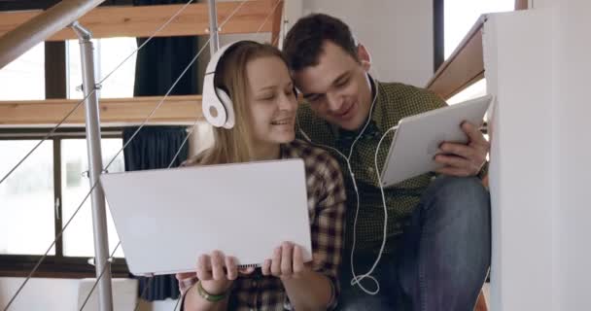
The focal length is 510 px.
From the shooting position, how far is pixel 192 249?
2.45 feet

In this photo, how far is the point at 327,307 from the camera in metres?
0.93

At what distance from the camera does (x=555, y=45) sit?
2.06 feet

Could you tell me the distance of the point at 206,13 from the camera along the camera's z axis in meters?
2.13

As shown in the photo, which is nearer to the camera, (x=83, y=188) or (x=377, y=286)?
(x=377, y=286)

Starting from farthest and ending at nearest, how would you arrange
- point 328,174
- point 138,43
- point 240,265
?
1. point 138,43
2. point 328,174
3. point 240,265

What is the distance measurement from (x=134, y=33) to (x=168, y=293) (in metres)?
2.00

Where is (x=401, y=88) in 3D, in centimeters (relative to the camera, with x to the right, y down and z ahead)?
(25, -15, 117)

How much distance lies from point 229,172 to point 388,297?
0.48 metres

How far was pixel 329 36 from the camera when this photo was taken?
1063mm

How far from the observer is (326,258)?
97cm

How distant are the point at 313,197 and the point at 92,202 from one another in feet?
1.31

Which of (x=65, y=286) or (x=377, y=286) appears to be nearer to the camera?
(x=377, y=286)

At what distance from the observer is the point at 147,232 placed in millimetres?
744

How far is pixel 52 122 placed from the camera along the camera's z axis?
113 inches

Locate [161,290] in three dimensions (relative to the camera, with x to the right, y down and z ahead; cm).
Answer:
(-91, 92, 346)

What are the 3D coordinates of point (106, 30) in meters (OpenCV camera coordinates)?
(-0.81, -0.53, 2.16)

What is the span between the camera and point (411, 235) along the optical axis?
0.96 meters

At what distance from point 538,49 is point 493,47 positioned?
57 millimetres

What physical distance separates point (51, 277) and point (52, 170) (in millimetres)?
774

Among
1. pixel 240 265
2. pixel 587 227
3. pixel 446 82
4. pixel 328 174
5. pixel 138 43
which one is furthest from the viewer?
pixel 138 43

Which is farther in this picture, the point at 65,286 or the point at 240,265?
the point at 65,286

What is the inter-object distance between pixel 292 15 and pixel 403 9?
0.98m
